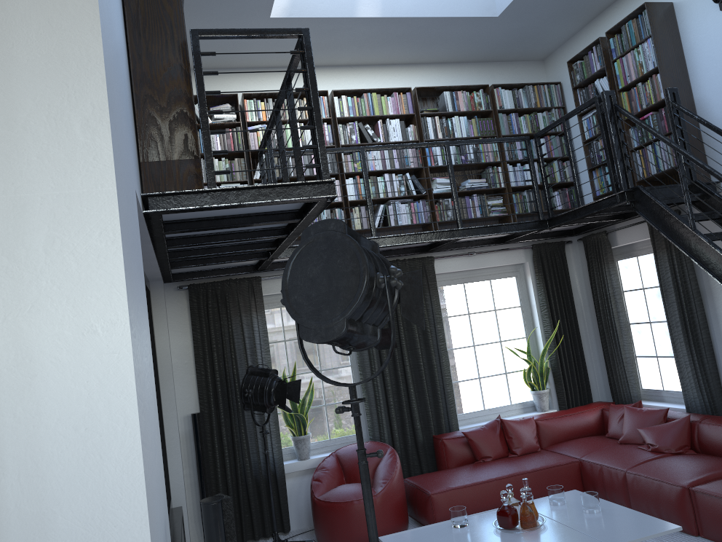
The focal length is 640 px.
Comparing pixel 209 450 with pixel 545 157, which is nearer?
pixel 209 450

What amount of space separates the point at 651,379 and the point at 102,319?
20.5ft

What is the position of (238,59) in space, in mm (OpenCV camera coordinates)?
(-1210, -2085, 6288)

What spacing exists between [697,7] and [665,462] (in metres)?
3.71

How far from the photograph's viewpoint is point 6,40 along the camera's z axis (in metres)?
1.59

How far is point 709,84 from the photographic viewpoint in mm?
5270

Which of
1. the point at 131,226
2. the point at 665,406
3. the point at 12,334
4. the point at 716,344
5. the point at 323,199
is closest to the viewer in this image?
the point at 12,334

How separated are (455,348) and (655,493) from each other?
2.49 meters

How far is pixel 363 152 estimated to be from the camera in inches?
226

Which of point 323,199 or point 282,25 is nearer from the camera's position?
point 323,199

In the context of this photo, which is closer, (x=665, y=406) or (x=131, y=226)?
(x=131, y=226)

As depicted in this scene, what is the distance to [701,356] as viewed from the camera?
5.59m

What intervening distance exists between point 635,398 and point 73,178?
622 centimetres

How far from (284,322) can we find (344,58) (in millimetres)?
2785

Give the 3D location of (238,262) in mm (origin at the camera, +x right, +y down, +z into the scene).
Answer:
(-1127, -78, 5932)

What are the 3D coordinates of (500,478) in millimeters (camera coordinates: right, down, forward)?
(1184, 1763, 5549)

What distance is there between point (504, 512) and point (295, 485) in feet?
7.61

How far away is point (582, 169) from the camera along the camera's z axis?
7021 millimetres

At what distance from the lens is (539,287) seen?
7.00 metres

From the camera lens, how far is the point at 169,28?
3242mm

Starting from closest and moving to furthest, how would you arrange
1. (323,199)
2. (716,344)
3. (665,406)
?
(323,199) < (716,344) < (665,406)

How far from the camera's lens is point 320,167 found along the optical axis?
330 centimetres

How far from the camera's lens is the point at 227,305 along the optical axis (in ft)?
19.9
